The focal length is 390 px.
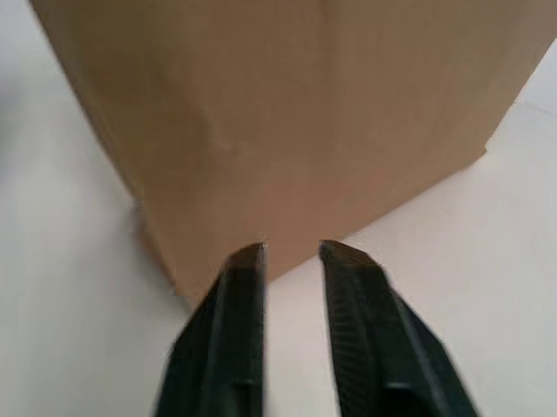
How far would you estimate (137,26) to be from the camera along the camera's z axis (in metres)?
0.073

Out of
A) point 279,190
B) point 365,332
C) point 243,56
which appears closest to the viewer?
point 365,332

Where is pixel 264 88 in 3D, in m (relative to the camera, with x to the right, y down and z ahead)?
(-0.004, -0.032, 0.103)

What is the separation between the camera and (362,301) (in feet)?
0.229

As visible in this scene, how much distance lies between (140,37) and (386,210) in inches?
6.13

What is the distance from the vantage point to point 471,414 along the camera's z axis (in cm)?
5.9

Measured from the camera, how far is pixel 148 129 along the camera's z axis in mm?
89

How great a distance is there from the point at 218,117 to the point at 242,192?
27 mm

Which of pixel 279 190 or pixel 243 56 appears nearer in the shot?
pixel 243 56

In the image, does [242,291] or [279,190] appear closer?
[242,291]

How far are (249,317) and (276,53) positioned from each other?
0.215 ft

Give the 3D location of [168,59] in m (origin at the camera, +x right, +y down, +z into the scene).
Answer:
(-0.023, -0.032, 0.083)

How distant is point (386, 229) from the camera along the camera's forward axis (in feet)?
0.681

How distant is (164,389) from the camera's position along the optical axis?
0.196ft

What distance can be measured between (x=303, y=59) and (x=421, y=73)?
49 millimetres

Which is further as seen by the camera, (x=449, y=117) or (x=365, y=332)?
(x=449, y=117)

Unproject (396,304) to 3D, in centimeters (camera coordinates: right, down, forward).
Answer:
(2.1, 1.7, 7.0)

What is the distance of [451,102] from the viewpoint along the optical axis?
158 mm

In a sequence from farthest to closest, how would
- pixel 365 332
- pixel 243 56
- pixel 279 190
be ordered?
1. pixel 279 190
2. pixel 243 56
3. pixel 365 332

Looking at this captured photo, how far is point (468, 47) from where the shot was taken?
13.6cm

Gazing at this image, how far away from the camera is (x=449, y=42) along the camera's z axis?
0.128 m

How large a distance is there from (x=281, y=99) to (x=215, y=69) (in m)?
0.023

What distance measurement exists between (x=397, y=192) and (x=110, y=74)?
0.145 metres
